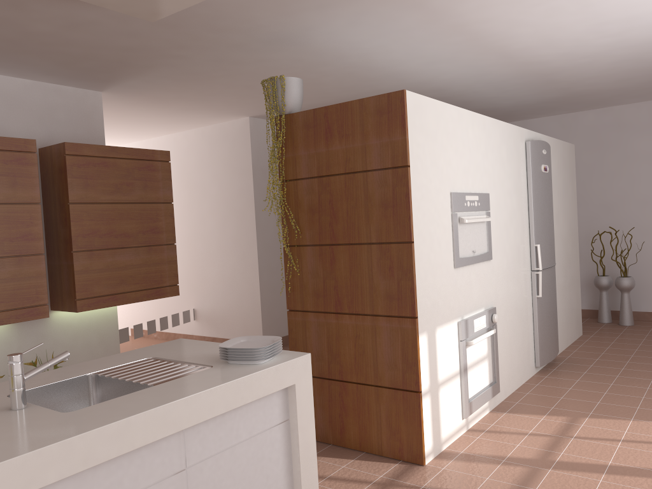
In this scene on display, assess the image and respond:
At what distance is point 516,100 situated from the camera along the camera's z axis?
590 centimetres

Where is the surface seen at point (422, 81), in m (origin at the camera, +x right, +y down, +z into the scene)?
(0.83, -1.40, 4.84)

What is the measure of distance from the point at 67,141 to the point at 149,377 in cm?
293

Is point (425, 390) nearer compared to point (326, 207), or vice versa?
point (425, 390)

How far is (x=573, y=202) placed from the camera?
5786mm

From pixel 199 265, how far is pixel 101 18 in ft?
12.5

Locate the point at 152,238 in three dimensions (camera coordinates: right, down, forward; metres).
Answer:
(-1.38, -0.05, 4.50)

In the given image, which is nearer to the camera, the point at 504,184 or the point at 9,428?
the point at 9,428

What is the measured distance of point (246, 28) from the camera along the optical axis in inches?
131

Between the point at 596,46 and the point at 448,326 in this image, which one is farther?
the point at 596,46

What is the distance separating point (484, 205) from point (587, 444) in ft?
5.13

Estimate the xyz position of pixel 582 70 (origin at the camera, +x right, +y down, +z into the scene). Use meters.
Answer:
(2.18, -1.48, 4.81)

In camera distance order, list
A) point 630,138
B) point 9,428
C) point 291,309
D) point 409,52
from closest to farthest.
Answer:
point 9,428, point 291,309, point 409,52, point 630,138

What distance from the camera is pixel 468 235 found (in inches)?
140

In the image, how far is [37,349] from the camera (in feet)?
13.5

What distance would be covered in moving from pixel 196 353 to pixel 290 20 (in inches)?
77.1

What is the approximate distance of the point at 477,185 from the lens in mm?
3715

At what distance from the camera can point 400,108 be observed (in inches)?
117

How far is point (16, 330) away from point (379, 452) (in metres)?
2.69

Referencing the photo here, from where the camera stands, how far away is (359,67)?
4310 mm

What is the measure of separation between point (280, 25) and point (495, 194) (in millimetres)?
1864

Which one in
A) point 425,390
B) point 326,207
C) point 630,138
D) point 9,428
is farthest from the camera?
point 630,138

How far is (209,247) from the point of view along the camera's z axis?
6.45m
